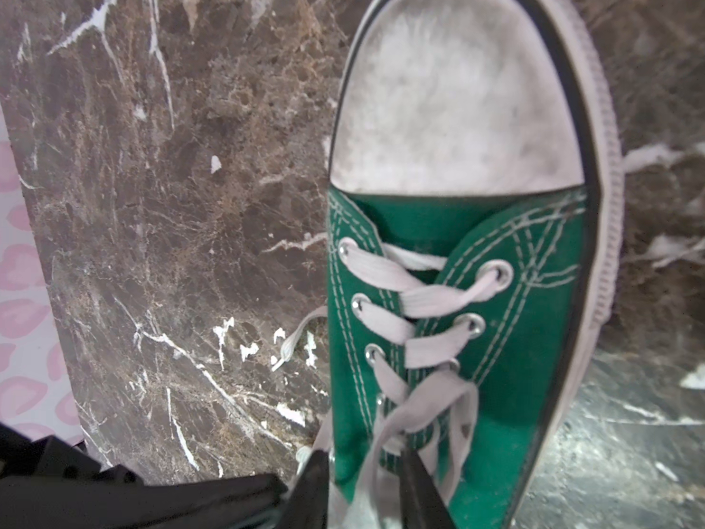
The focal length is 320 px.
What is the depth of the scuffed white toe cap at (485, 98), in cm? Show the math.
Real span ≈ 5.9 cm
Edges: (341, 98), (565, 98)
Span in pixels = 565 - 341 = 224 px
Distance from the camera = focal length * real span / span in pixels = 320 * 5.9 / 224 = 8.4 cm
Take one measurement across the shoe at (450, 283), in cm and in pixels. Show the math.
Real span ≈ 8.4 cm
Edges: (329, 278), (613, 292)
Span in pixels = sqrt((613 - 329)^2 + (292 - 278)^2) = 284 px
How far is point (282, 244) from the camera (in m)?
0.175
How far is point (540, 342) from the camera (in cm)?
9.0
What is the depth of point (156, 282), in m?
0.257
